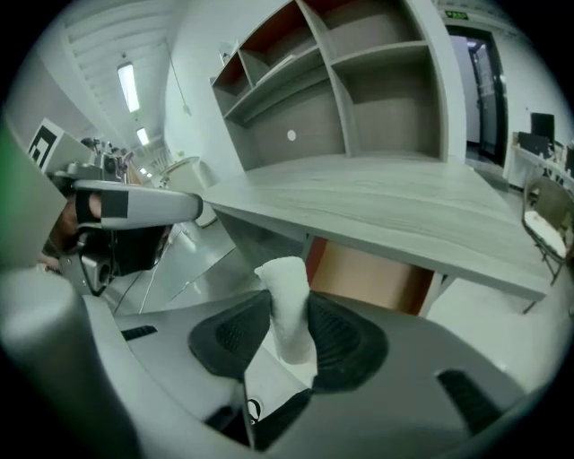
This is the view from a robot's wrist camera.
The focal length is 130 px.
What's the depth to the spot at <182, 123>? Tell me briefly.
Answer: I'd estimate 119.5 centimetres.
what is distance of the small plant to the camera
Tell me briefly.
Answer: There isn't a small plant in this view.
Can the camera see the brown drawer panel right now? Answer yes or no.
Answer: Yes.
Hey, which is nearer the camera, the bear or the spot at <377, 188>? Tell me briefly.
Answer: I can't see the bear here.
